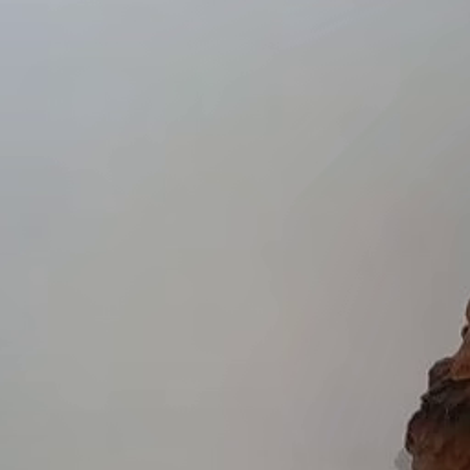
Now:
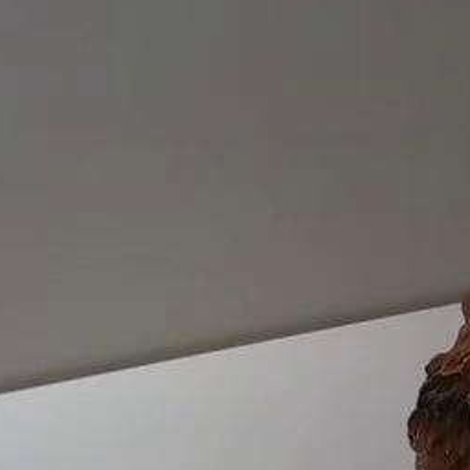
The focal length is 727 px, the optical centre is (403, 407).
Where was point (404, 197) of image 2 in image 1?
out of view
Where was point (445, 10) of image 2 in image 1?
out of view
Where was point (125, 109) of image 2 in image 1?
out of view
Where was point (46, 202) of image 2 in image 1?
out of view
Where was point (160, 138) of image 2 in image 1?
out of view
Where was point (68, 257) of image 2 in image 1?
out of view
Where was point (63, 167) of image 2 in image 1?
out of view
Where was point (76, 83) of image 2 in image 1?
out of view
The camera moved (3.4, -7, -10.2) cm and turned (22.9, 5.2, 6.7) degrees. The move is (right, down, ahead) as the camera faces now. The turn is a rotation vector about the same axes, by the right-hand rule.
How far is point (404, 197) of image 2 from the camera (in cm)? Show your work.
Match in image 1: out of view, so can't triangulate
Estimated depth ≈ 51.0 cm
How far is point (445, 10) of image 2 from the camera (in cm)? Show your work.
Match in image 1: out of view, so can't triangulate
Estimated depth ≈ 43.9 cm
